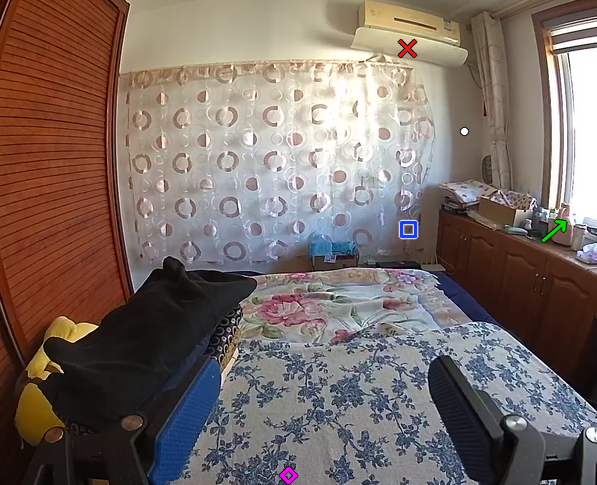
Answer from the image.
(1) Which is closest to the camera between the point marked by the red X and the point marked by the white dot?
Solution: the point marked by the red X
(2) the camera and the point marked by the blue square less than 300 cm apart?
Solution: yes
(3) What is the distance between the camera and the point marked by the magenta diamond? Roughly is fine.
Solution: 24 cm
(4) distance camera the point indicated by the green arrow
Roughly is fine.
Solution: 122 cm
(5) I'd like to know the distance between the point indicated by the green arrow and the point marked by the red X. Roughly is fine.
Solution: 149 cm
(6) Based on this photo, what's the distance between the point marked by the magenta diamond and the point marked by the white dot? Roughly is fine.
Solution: 244 cm
